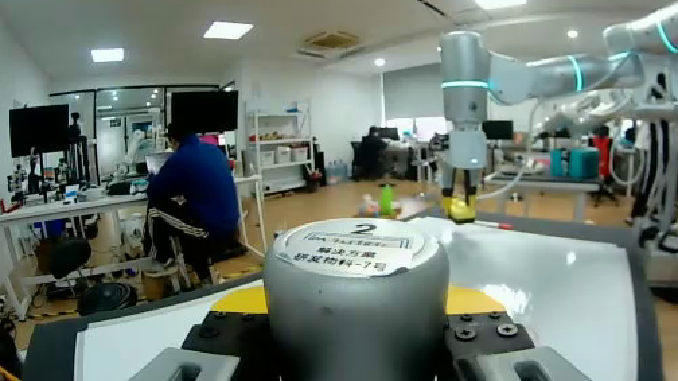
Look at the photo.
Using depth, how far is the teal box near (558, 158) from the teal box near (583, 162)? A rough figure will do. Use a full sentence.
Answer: Taking depth into account, the teal box near (558, 158) and the teal box near (583, 162) are 16 centimetres apart.
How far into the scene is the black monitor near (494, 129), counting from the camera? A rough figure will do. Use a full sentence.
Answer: The depth of the black monitor near (494, 129) is 458 centimetres.
